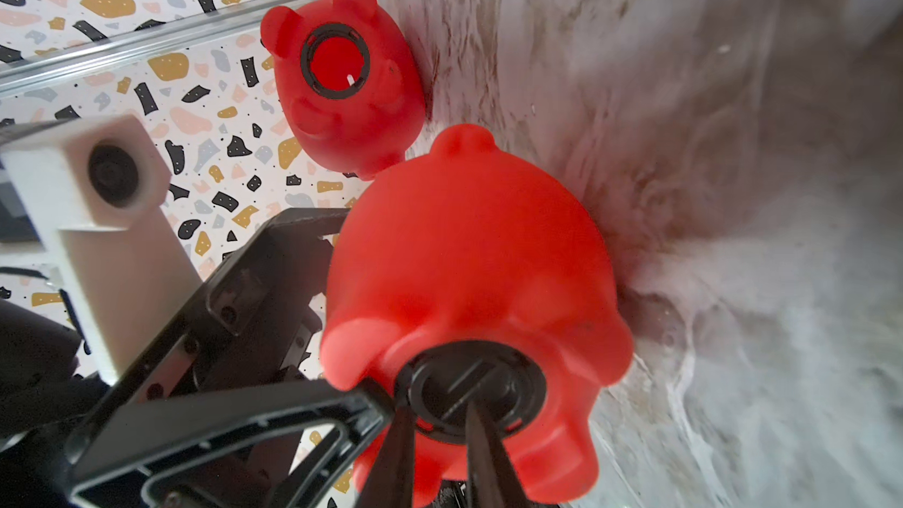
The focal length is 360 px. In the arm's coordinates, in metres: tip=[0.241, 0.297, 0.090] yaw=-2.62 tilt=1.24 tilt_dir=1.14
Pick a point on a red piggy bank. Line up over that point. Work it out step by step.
Red piggy bank: at (345, 65)
Spot straight below the gripper: (473, 409)
Offset right in the picture ≈ -0.205 m
Offset up in the picture ≈ -0.052 m, ignoring height (the point only appears above the landing spot because of the viewpoint)
Picture right, in the arm's axes = (cos(yaw), sin(yaw)) = (cos(-2.62), sin(-2.62)) = (-0.867, -0.498)
Picture up, in the arm's axes = (-sin(yaw), cos(yaw)) = (0.498, -0.867)
Move = offset right × picture right + offset up × picture up = -0.205 × (-0.867, -0.498) + (-0.052) × (0.498, -0.867) = (0.152, 0.147) m
New position = tip + move = (0.241, 0.297) + (0.152, 0.147) = (0.393, 0.444) m
Length of the move = √(0.152² + 0.147²) = 0.211 m
Lined up to begin with (within 0.02 m)? 0.211 ≥ 0.02, so no
